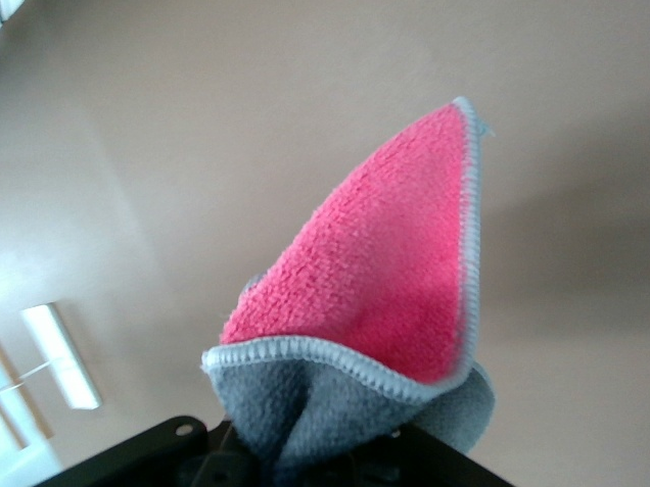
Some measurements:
Quick one: depth of the spot at (510,354)? Answer: The spot at (510,354) lies at roughly 0.376 m from the camera.
Quick one: depth of the towel seen at (388,283)? Answer: The towel seen at (388,283) lies at roughly 0.119 m from the camera.
Quick one: depth of the spot at (524,380)? Answer: The spot at (524,380) lies at roughly 0.377 m from the camera.
Quick one: depth of the spot at (18,67)? Answer: The spot at (18,67) lies at roughly 0.592 m from the camera.
Quick one: depth of the spot at (25,405)? Answer: The spot at (25,405) lies at roughly 0.859 m from the camera.
Quick one: depth of the spot at (175,330)? Answer: The spot at (175,330) lies at roughly 0.617 m from the camera.
I need to know if the spot at (36,27) is closer than 1 m to the camera. Reply YES or NO. Answer: YES
What distance separates the spot at (292,286) from the camera? Answer: Measured from the camera, the spot at (292,286) is 0.108 m away.
